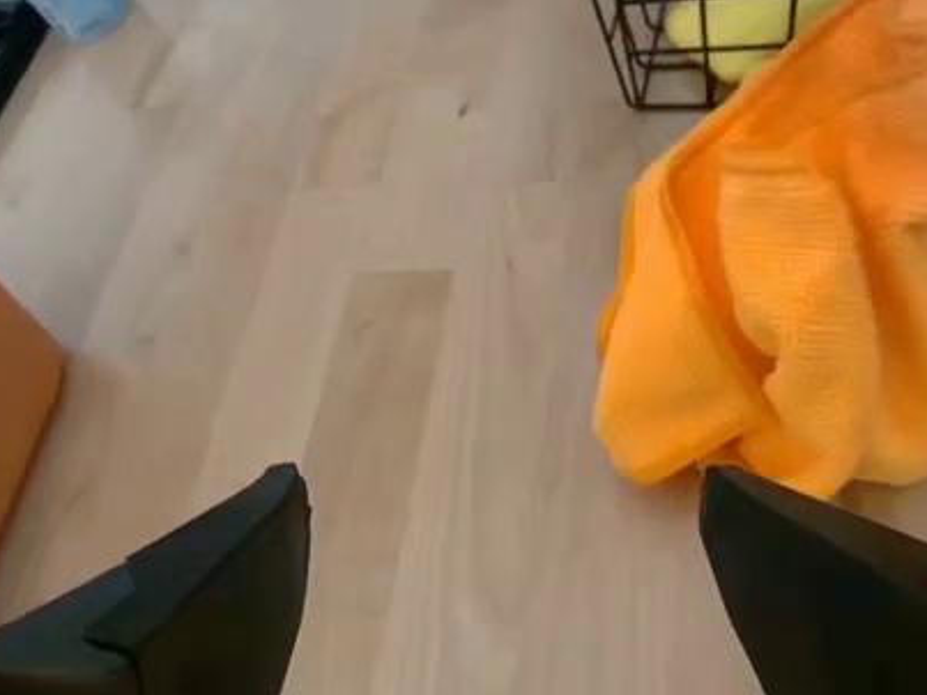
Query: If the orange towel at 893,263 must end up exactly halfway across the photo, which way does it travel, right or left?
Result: left
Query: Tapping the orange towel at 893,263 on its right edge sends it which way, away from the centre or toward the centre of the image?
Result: toward the centre
